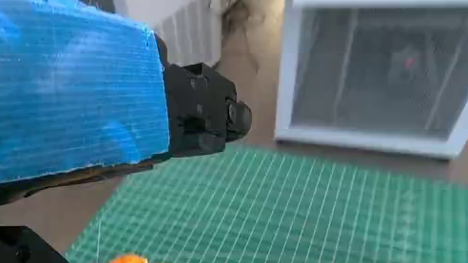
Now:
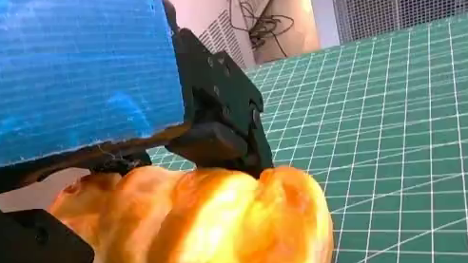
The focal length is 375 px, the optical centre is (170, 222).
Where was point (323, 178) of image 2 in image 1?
out of view
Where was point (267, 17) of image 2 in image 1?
[243, 4]
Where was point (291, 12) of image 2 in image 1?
[263, 9]
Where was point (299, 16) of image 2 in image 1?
[269, 17]
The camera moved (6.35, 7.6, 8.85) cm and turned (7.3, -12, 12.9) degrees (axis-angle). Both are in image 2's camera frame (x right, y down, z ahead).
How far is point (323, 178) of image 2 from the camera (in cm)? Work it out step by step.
Match in image 1: out of view, so can't triangulate
Depth ≈ 16.2 cm
